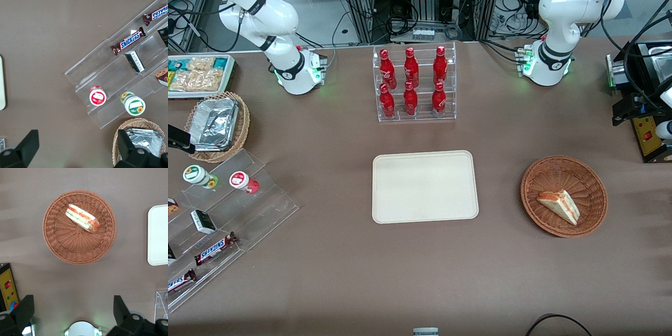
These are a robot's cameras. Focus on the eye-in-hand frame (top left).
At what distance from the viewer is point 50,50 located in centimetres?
58.1

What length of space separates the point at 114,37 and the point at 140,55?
13.2 cm

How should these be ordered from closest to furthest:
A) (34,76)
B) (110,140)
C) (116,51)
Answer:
(116,51) < (34,76) < (110,140)

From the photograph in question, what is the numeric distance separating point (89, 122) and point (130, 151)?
0.556 m

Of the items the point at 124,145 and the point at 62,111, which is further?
the point at 62,111

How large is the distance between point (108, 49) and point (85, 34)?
0.112m

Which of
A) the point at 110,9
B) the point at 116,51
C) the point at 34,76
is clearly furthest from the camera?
the point at 34,76

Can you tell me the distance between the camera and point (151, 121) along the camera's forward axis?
634 mm

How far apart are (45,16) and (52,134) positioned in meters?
0.517

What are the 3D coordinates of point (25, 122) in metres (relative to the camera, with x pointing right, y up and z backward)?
(-0.273, -0.181, -0.658)

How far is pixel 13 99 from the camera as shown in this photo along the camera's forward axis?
0.634 m

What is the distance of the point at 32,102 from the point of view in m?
0.633

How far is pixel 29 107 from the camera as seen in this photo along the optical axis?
639 millimetres

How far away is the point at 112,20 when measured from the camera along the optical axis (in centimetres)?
55.1

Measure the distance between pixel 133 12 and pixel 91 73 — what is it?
29.6 cm

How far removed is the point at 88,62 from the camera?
1.921 ft

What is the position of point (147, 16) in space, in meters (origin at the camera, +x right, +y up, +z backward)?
(0.233, 0.249, -0.508)

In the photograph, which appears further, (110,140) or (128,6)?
(110,140)

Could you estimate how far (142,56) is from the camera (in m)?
0.576

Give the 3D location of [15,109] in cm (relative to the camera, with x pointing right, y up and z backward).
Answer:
(-31.1, -11.3, -64.3)

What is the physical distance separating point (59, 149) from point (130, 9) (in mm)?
693

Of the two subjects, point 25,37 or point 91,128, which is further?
point 91,128

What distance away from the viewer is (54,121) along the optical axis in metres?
0.650
